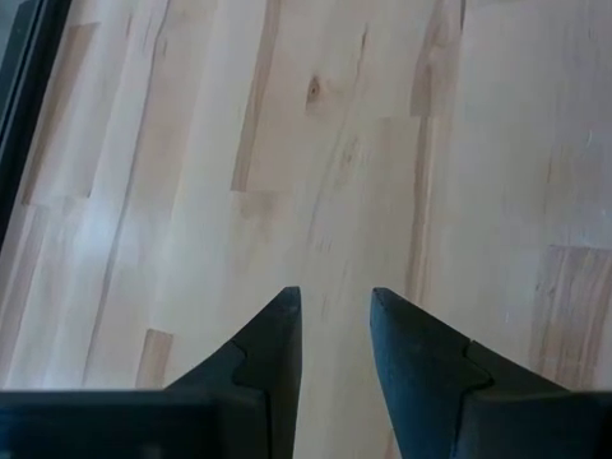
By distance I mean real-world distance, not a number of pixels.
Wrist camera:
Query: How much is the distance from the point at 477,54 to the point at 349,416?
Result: Around 0.198 m
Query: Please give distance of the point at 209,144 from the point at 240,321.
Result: Around 0.121 m
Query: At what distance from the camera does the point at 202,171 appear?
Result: Around 0.276 m
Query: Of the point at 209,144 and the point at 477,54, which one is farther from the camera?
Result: The point at 209,144
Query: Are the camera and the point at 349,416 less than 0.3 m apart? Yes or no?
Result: Yes
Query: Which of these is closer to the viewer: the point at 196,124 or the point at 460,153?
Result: The point at 460,153
